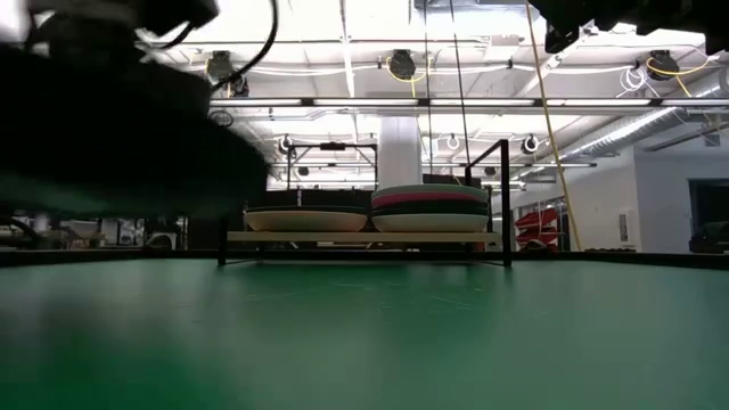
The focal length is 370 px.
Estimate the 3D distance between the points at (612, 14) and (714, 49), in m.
0.111
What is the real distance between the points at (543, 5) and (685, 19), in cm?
13.1
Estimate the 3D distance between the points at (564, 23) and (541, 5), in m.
0.033
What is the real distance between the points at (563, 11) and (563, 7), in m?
0.005
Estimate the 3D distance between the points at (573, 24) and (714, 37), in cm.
13.7
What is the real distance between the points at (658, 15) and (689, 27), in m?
0.047
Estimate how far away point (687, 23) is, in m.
0.358
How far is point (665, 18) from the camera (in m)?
0.353
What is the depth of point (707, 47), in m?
0.374
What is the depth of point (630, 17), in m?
0.356
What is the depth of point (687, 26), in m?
0.364
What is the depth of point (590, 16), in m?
0.379
